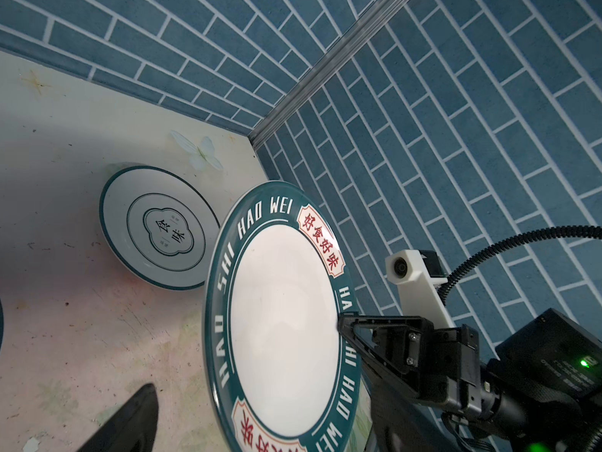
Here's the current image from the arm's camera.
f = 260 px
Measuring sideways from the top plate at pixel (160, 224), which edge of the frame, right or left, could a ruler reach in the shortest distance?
left
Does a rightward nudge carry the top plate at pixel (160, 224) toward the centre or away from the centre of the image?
toward the centre
